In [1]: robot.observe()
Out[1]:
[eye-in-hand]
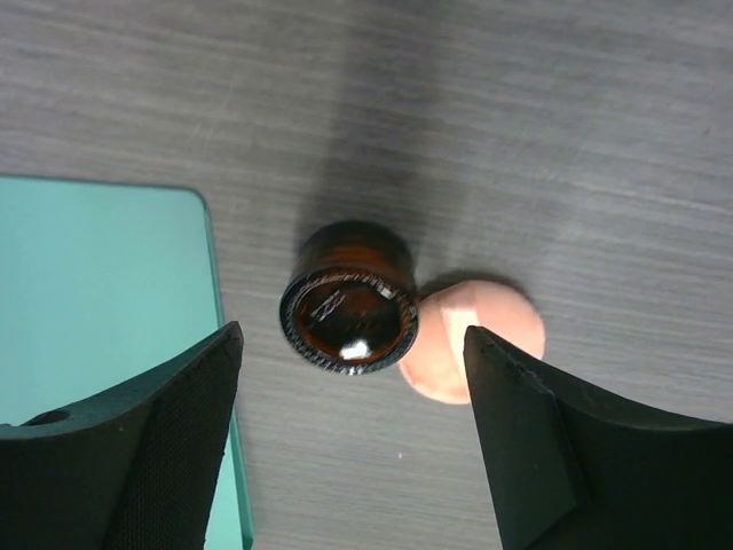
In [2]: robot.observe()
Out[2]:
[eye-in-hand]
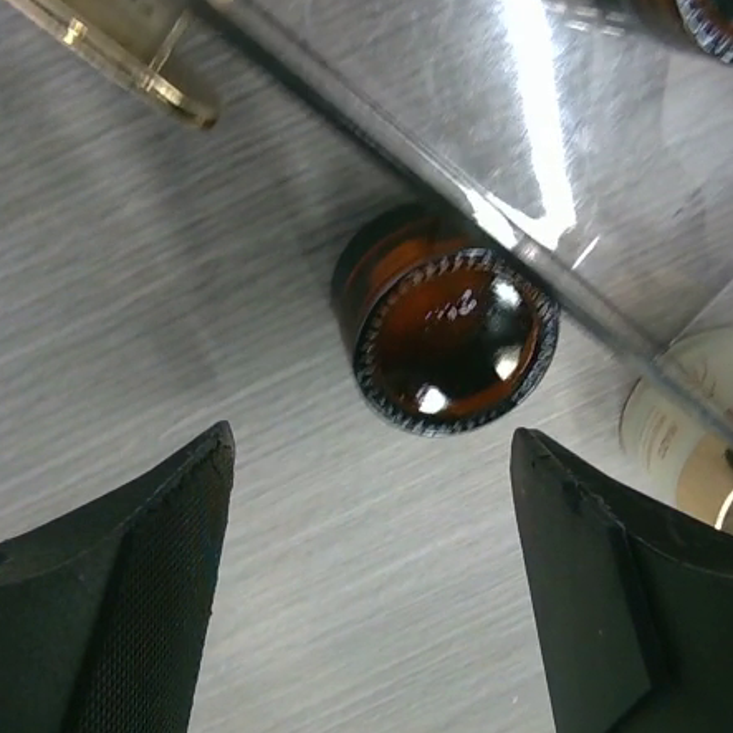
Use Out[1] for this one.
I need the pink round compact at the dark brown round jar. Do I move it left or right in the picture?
Left

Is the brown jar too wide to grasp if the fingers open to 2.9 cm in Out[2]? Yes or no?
Yes

